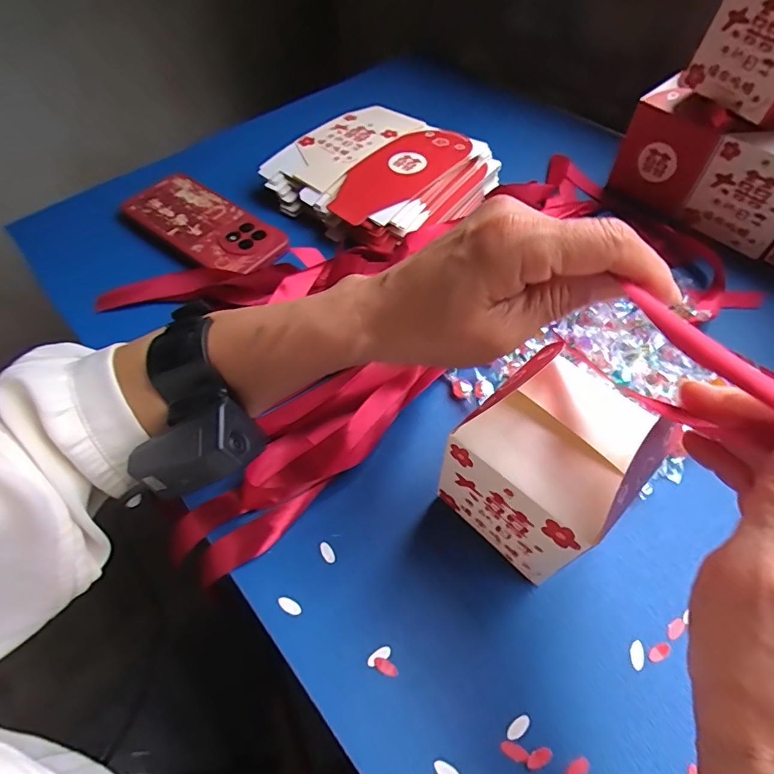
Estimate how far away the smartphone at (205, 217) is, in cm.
43.7
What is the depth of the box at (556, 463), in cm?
25.4
